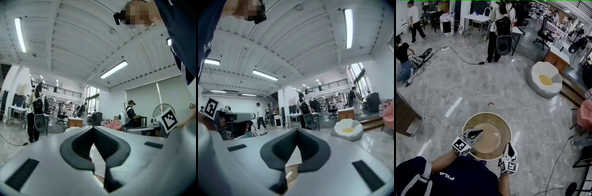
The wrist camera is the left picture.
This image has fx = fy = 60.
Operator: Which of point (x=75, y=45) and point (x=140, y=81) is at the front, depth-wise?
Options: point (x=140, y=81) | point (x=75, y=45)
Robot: point (x=75, y=45)
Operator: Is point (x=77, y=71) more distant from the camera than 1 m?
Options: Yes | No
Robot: Yes
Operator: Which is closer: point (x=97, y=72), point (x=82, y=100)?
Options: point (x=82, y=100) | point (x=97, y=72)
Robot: point (x=97, y=72)
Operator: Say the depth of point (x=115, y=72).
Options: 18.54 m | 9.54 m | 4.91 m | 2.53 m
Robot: 2.53 m
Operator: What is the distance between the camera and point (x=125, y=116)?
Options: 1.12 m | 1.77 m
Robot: 1.77 m
